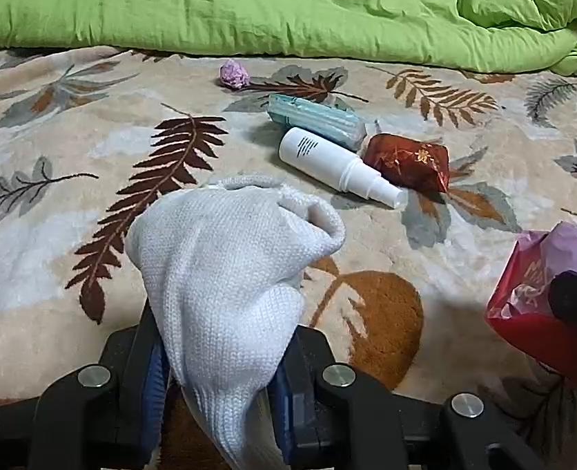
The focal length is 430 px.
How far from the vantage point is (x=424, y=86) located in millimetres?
476

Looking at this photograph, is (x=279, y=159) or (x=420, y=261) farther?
(x=279, y=159)

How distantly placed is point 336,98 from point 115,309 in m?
0.32

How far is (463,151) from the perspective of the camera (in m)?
0.37

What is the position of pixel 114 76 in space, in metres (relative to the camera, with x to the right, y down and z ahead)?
(-0.188, -0.173, 0.414)

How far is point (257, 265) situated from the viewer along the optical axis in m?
0.09

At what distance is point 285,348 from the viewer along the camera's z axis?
0.293 feet

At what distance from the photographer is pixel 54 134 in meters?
0.31

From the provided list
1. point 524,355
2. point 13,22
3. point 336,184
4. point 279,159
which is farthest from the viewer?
point 13,22

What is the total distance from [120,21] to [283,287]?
0.49 meters

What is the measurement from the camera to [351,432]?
2.69 inches

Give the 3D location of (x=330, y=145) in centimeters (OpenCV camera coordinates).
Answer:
(3.2, -6.5, 30.9)

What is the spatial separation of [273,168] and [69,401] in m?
0.27

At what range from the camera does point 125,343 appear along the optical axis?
8.9 cm

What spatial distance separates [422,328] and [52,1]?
0.55m

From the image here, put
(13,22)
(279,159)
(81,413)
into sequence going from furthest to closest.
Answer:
(13,22), (279,159), (81,413)

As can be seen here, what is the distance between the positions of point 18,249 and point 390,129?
0.32 meters

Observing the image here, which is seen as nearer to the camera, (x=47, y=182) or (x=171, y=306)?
(x=171, y=306)

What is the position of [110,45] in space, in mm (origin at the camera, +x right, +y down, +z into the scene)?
(-219, -237, 461)

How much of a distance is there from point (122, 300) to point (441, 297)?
17.8 cm

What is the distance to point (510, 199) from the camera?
31.6 cm

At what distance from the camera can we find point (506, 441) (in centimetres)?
6.4

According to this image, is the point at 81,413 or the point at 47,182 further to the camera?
the point at 47,182
